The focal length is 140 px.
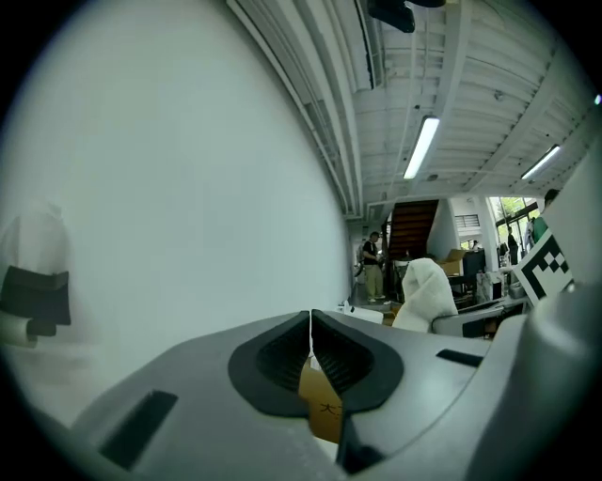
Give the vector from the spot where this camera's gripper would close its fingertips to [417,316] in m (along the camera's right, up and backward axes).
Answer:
(0.142, -0.049, -0.037)

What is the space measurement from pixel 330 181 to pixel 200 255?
226.1 cm

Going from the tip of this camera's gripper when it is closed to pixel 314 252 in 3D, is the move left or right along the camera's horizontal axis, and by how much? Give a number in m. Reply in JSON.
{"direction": "right", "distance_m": 0.080}

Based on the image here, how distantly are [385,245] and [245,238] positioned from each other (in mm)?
4667

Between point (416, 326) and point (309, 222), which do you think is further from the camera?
point (309, 222)

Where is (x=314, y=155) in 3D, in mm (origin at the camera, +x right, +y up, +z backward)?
(118, 987, -1517)

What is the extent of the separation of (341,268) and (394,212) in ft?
7.521

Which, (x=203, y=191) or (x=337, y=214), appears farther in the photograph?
(x=337, y=214)

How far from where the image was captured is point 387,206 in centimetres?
320.0

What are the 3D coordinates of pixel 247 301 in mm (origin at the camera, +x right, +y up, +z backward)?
(-210, -228, -484)

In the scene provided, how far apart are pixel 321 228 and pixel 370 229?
3.440 metres

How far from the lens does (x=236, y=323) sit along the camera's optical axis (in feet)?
1.369

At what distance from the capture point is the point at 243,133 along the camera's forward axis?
19.43 inches

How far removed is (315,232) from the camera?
1305 millimetres

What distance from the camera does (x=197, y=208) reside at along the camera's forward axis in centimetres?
33.2

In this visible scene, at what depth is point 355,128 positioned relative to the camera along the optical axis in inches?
46.76

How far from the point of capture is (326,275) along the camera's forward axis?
154.1 cm

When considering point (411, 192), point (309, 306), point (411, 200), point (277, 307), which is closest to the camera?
point (277, 307)

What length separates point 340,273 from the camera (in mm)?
2298

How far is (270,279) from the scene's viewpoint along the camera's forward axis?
0.627 meters

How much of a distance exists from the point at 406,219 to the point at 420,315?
4.191 meters

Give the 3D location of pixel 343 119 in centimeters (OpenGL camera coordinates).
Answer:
(40.3, 123.7, -117.8)

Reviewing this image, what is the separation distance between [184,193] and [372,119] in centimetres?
205.6

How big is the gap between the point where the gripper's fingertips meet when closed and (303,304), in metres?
0.912

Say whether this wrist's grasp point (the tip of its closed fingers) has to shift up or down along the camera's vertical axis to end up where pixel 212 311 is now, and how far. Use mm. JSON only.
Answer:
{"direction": "down", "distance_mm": 154}

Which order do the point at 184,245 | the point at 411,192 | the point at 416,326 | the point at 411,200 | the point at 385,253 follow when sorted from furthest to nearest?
the point at 385,253 > the point at 411,200 > the point at 411,192 > the point at 184,245 > the point at 416,326

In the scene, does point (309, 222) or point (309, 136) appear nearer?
point (309, 222)
